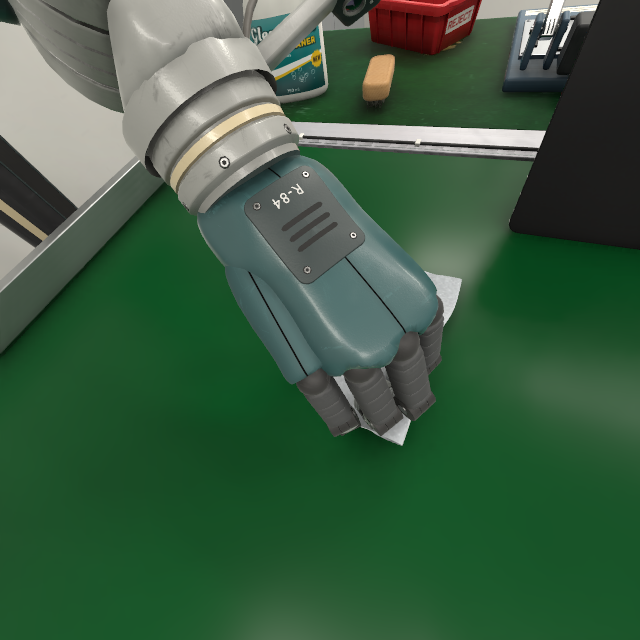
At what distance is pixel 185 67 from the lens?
0.089m

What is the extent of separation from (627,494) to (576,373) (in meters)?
0.071

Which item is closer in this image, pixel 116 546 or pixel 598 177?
pixel 116 546

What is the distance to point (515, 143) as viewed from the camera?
323 mm

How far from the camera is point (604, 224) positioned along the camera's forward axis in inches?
9.18

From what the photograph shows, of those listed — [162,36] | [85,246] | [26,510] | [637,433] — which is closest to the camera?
[162,36]

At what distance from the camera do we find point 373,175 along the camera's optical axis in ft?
1.105

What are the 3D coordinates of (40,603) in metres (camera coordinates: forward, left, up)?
(0.177, 0.175, -0.177)

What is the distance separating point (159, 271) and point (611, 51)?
408mm

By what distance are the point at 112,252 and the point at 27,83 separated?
90.6 cm

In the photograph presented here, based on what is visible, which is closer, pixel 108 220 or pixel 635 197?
pixel 635 197

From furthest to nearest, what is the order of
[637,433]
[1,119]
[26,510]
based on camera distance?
[1,119] > [26,510] > [637,433]

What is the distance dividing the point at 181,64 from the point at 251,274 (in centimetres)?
6.9

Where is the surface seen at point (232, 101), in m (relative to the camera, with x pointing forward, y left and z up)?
(0.097, 0.030, 0.075)

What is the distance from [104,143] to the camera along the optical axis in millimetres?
980

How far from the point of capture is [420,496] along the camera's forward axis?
17.4cm

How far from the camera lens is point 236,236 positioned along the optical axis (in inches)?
4.45

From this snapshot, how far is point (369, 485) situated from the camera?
0.181 metres

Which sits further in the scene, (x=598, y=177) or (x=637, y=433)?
(x=598, y=177)

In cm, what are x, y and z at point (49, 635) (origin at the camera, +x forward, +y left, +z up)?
(16.8, 16.1, -18.8)

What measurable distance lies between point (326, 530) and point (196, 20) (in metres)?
0.241

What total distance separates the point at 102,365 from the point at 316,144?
366mm

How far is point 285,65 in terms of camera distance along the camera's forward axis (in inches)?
16.36
